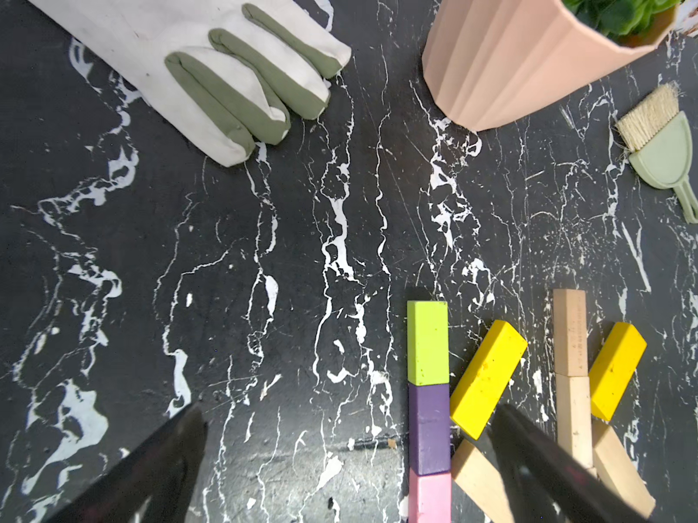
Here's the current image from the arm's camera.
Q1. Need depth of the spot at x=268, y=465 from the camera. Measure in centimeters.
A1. The camera is 20.7 cm from the spot at x=268, y=465.

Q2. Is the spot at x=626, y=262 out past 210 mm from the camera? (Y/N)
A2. Y

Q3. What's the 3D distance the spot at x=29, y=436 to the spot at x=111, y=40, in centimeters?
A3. Roughly 23.8 cm.

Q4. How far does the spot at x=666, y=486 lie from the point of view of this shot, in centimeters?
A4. The camera is 30.9 cm from the spot at x=666, y=486.

